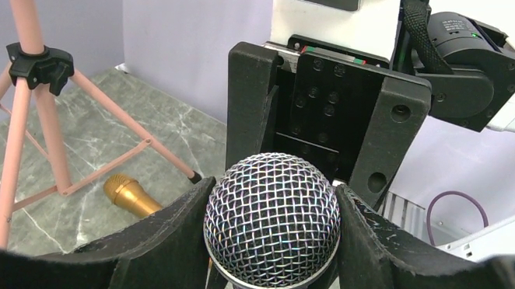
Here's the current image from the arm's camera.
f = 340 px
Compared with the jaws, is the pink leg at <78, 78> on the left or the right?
left
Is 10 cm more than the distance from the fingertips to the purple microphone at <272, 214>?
yep
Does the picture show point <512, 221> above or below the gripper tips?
below
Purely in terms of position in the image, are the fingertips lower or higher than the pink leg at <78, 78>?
lower
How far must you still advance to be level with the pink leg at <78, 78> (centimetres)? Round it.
22 cm
